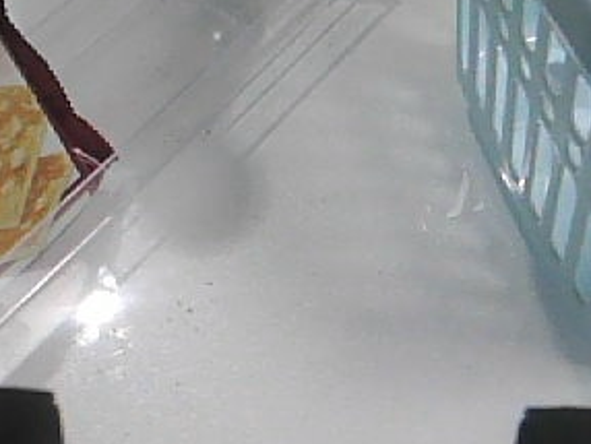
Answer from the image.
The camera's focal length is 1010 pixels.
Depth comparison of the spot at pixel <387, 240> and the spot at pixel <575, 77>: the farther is the spot at pixel <387, 240>.
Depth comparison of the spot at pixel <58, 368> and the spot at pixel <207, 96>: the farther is the spot at pixel <207, 96>.
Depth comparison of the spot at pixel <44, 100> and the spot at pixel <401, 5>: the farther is the spot at pixel <401, 5>.
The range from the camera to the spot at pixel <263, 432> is 15 inches.
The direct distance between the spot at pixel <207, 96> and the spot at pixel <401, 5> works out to 4 inches.
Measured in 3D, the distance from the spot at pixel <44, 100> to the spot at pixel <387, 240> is 6 inches.
